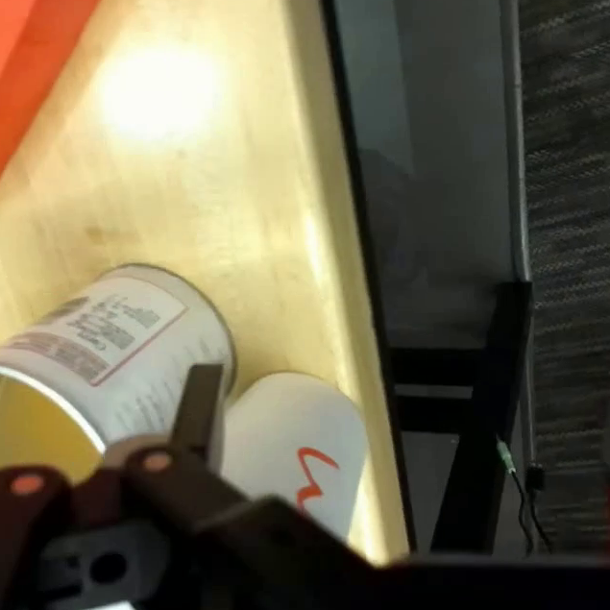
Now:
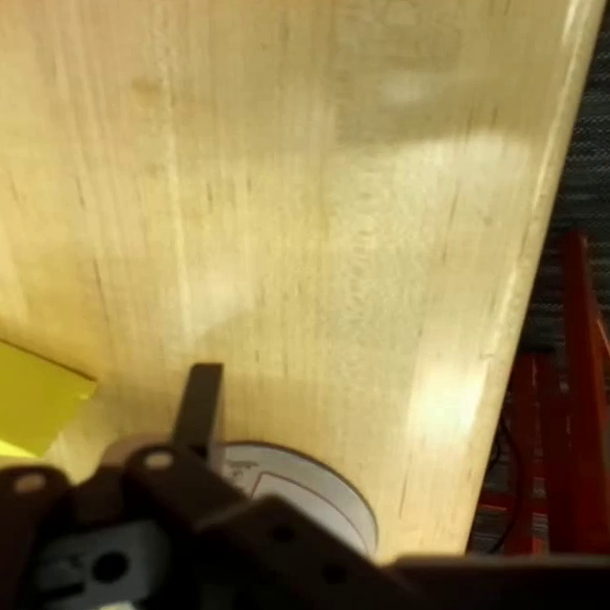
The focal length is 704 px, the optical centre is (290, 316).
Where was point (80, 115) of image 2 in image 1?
[61, 256]
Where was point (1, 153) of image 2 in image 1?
[22, 289]
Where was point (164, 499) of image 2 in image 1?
on the gripper
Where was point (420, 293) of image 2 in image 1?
[276, 335]
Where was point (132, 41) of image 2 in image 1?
[81, 207]
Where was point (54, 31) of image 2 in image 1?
[40, 209]
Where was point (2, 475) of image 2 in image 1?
on the gripper
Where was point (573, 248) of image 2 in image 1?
out of view
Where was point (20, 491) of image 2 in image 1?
on the gripper
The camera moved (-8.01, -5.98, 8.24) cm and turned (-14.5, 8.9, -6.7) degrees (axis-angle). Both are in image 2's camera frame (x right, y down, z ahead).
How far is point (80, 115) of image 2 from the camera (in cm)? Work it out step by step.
In image 1: (61, 256)
Lens distortion: small
Corrected for the turn = (61, 256) rotated by (14.5, -8.9, 6.7) degrees = (-66, 20)
Disparity in x = -66 − 80 = -146 px
Pixels from centre = -66 − 290 = -356 px
Depth = (focal length × move right − pixels from centre × move ahead) / disparity = (704 × (-8.01) − (-356) × 8.24) / (-146) = (-5639.04 − (-2933.44)) / (-146) = -2705.6 / (-146) = 18.5 cm
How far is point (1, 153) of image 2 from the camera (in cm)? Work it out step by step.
In image 1: (22, 289)
Lens distortion: small
Corrected for the turn = (22, 289) rotated by (14.5, -8.9, 6.7) degrees = (-114, 52)
Disparity in x = -114 − 1 = -115 px
Pixels from centre = -114 − 290 = -404 px
Depth = (focal length × move right − pixels from centre × move ahead) / disparity = (704 × (-8.01) − (-404) × 8.24) / (-115) = (-5639.04 − (-3328.96)) / (-115) = -2310.08 / (-115) = 20.1 cm
